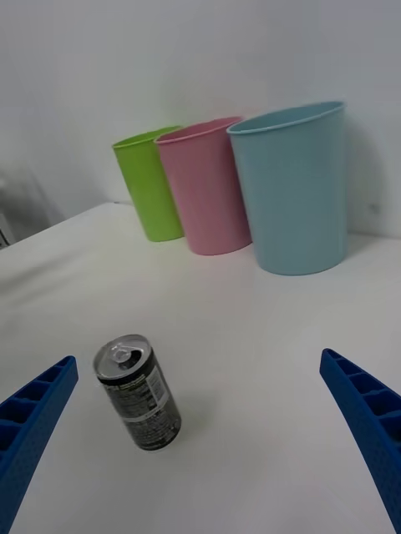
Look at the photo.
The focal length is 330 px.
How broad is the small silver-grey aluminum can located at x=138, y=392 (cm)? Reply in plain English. The width of the small silver-grey aluminum can located at x=138, y=392 is 4.8 centimetres.
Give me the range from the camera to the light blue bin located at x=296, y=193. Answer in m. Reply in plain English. From the viewpoint of this photo, the light blue bin located at x=296, y=193 is 0.443 metres away.
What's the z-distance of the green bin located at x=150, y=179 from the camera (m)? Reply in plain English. The green bin located at x=150, y=179 sits 0.687 metres from the camera.
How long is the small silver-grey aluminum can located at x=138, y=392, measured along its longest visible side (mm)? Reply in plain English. In the real world, the longest dimension of the small silver-grey aluminum can located at x=138, y=392 is about 113 millimetres.
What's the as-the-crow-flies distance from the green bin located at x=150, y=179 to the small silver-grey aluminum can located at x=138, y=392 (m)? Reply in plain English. A straight line from the green bin located at x=150, y=179 to the small silver-grey aluminum can located at x=138, y=392 would be 0.507 metres long.
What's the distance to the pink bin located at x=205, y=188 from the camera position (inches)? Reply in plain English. The distance between the lens and the pink bin located at x=205, y=188 is 22.6 inches.
